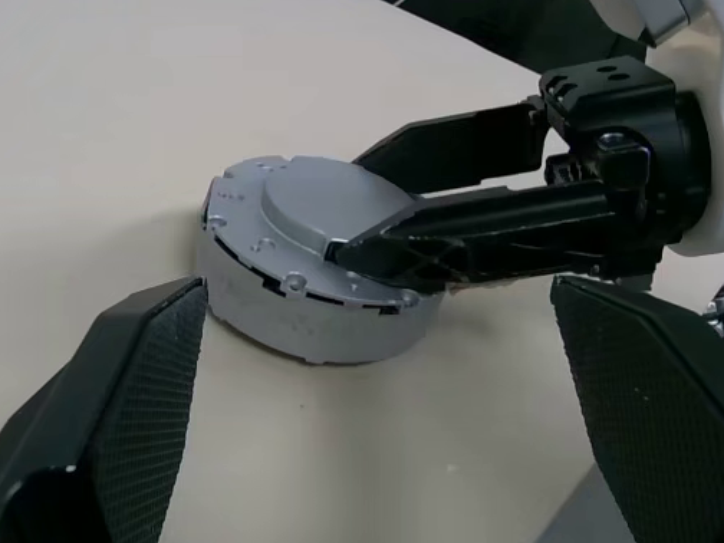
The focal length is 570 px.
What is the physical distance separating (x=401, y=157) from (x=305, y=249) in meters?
0.059

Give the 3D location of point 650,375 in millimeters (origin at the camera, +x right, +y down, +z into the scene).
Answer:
(37, 13, 74)

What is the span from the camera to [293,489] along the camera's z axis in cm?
15.1

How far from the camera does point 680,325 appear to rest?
0.074m

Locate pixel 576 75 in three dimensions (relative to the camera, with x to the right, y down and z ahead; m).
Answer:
(0.063, -0.058, 0.167)

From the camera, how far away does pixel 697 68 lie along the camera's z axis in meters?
0.147

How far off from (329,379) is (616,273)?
9.0cm

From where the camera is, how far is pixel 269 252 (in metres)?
0.166

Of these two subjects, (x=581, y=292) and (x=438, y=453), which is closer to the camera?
(x=581, y=292)

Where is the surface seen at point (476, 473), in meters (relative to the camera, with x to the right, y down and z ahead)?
(0.034, 0.061, 0.172)

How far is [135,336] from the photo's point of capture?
70 mm

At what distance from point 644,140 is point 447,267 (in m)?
0.061

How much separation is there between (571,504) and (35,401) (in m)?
0.158

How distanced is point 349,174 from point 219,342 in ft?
0.242

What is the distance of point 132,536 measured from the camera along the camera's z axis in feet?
0.216

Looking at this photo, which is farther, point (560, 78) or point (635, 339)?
point (560, 78)

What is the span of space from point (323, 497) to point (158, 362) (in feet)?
0.301

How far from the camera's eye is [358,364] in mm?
190

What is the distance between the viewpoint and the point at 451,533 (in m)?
0.154

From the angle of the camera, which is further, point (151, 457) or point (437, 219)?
point (437, 219)

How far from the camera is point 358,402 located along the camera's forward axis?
179 millimetres
